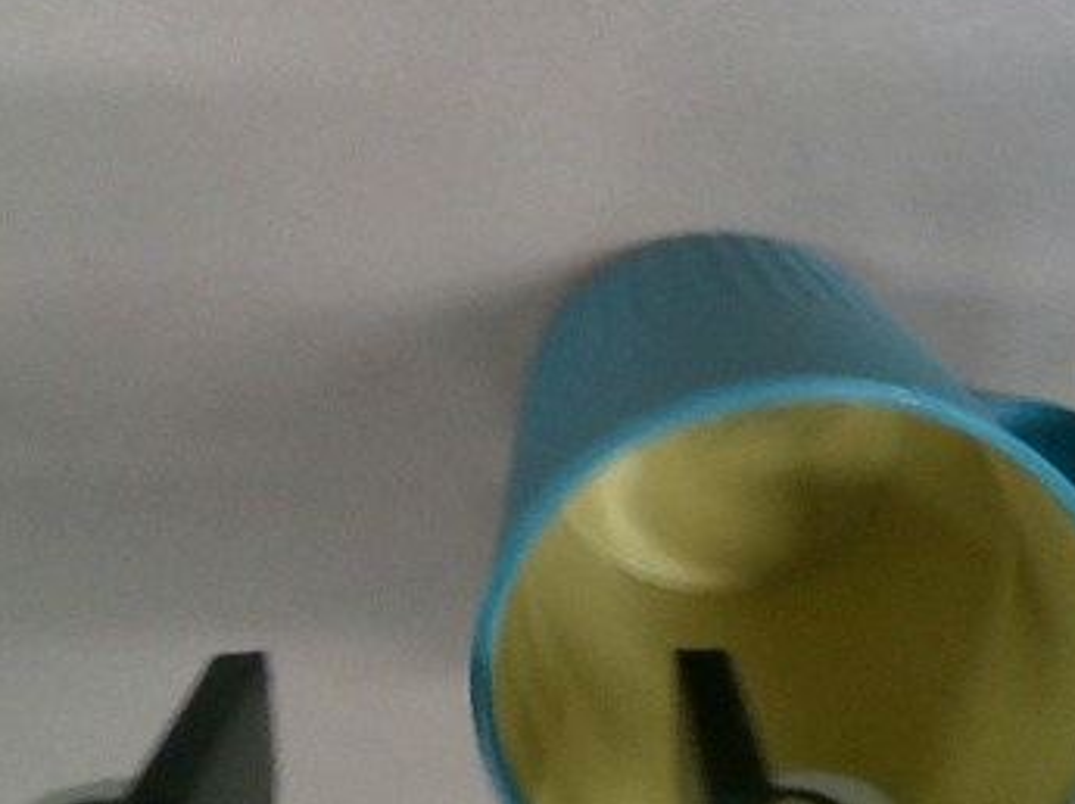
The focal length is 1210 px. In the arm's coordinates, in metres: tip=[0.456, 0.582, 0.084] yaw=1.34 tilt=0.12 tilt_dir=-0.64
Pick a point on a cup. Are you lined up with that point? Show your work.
Cup: at (805, 574)
Where the gripper would land: (470, 705)
Gap right in the picture ≈ 0.060 m
Gap up in the picture ≈ -0.024 m (measured parallel to the ground, though from here the point appears above the landing spot)
Picture right, in the arm's axes = (cos(yaw), sin(yaw)) = (cos(1.34), sin(1.34)) = (0.229, 0.973)
Picture up, in the arm's axes = (-sin(yaw), cos(yaw)) = (-0.973, 0.229)
Move = gap right * picture right + gap up * picture up = 0.060 * (0.229, 0.973) + (-0.024) * (-0.973, 0.229) = (0.037, 0.053) m
Target = tip + move = (0.456, 0.582) + (0.037, 0.053) = (0.493, 0.635) m
Length of the move = sqrt(0.037^2 + 0.053^2) = 0.065 m
Lined up (within 0.02 m)? 0.065 >= 0.02, so no
